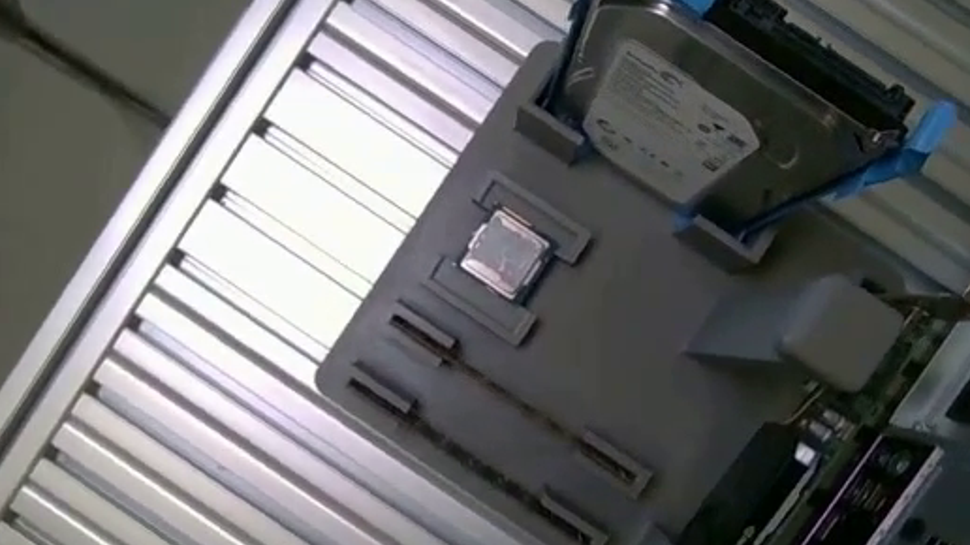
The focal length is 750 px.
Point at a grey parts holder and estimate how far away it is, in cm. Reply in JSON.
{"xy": [549, 393], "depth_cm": 36.2}
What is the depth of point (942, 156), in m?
0.363
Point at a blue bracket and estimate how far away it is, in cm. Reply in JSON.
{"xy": [905, 160], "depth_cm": 21.4}
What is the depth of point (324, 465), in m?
0.373
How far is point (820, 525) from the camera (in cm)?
35.5
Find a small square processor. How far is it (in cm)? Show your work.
Location: (504, 258)
Edges: (477, 233), (536, 276)
Size in the image = sqrt((536 - 477)^2 + (276 - 233)^2) = 73 px
True size ≈ 3.4 cm
Depth = focal length * true size / size in the image = 750 * 3.4 / 73 = 34.9 cm
